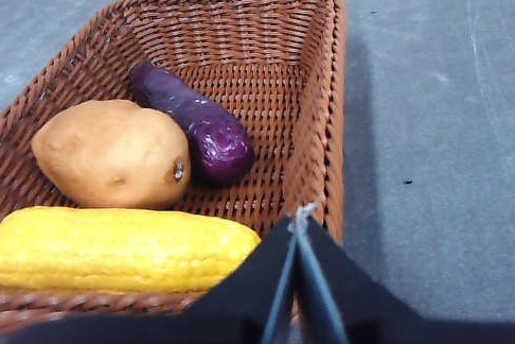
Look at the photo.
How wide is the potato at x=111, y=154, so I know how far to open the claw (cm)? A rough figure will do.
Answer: 8 cm
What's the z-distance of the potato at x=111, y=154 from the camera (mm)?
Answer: 226 mm
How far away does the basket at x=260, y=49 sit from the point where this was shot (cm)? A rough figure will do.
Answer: 39 cm
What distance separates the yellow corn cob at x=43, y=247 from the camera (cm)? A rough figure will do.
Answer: 21 cm
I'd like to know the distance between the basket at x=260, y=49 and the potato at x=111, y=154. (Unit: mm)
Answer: 187 mm
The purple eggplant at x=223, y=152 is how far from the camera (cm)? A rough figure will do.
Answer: 26 cm
